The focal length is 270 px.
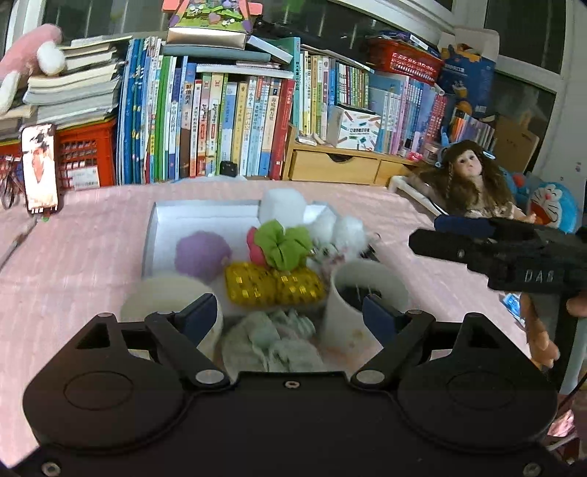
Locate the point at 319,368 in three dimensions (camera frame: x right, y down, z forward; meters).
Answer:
(0.021, 0.108, 0.197)

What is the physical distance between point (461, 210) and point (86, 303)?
2.227 feet

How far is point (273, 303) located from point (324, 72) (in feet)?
1.775

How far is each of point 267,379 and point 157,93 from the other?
1.715 ft

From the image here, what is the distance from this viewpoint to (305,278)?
28.9cm

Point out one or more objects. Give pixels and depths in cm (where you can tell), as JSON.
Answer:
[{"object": "purple pompom", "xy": [200, 253], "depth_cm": 30.9}, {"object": "shallow grey box", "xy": [152, 228], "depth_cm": 34.3}, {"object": "green scrunchie", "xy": [283, 246], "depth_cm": 32.2}, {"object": "doll", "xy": [470, 180], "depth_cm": 52.1}, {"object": "phone", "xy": [39, 169]}, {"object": "pale green cloth", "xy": [272, 341], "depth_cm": 20.3}]

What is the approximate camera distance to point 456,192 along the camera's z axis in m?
0.538

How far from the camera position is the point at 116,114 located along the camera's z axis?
0.403 meters

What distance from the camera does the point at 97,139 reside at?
0.382m

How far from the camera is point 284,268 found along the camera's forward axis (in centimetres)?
30.8

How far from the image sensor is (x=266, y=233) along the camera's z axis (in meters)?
0.334

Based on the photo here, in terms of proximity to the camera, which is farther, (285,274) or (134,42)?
(134,42)

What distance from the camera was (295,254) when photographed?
31.4 cm

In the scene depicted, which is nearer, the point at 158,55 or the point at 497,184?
the point at 158,55

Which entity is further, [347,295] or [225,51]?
[225,51]

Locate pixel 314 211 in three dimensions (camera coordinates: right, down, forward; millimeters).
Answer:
(39, -36, 483)

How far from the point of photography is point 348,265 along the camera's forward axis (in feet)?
0.819

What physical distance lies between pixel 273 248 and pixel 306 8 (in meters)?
0.759
